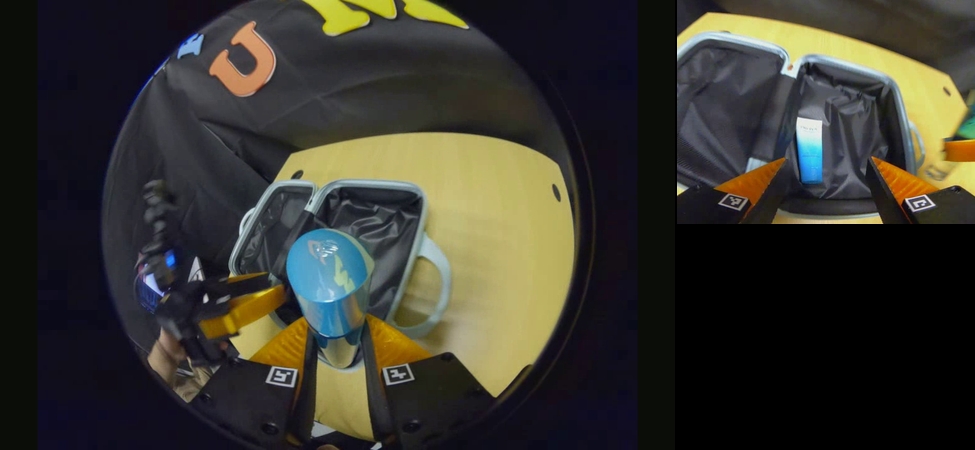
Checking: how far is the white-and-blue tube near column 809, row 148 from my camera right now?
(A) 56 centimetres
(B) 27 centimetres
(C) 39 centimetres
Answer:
(B) 27 centimetres
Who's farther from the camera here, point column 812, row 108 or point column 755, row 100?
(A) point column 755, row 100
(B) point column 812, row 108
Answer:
(B) point column 812, row 108
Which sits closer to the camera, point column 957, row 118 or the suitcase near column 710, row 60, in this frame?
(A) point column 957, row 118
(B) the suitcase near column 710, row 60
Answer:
(B) the suitcase near column 710, row 60
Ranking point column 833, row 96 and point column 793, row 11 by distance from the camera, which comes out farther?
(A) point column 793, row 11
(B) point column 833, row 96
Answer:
(A) point column 793, row 11
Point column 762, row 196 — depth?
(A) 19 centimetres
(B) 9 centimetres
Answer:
(B) 9 centimetres
